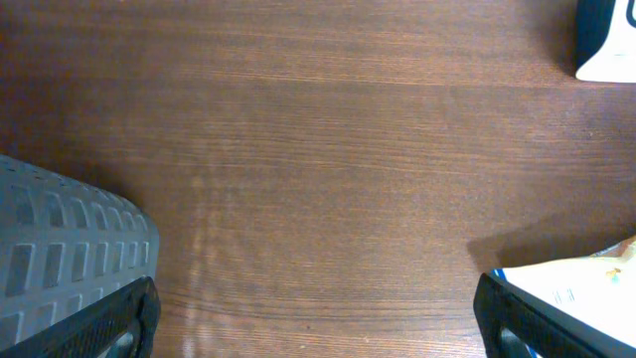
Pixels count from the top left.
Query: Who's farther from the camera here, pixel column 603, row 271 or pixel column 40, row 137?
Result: Pixel column 40, row 137, by depth.
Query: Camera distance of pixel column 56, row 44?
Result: That's 40.6 cm.
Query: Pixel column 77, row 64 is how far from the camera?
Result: It's about 40.0 cm away.
